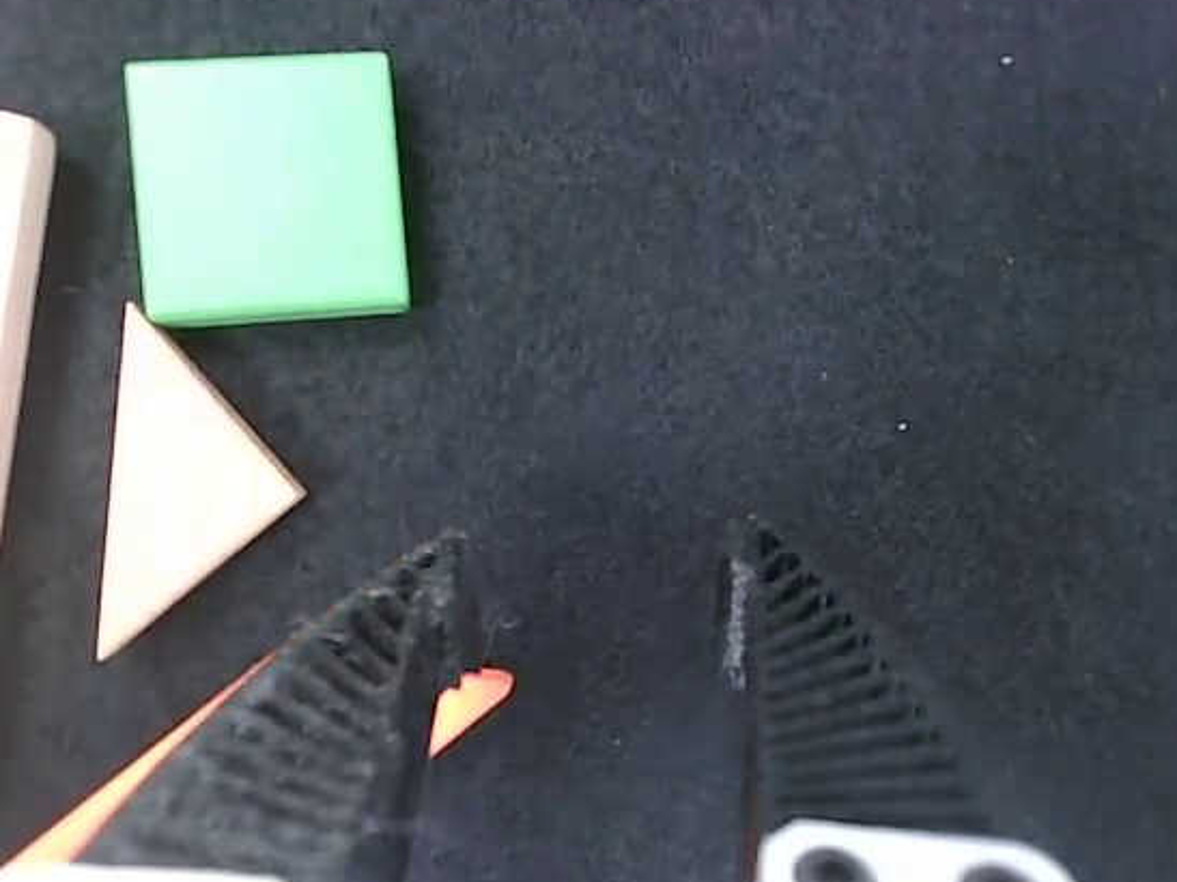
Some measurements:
With the gripper at the image centre, which of its sides is more likely to bump the tan triangle at (196, 487), right or left?

left

If this photo were flipped upside down, would the tan triangle at (196, 487) appear below the green square at (263, 158)?

no

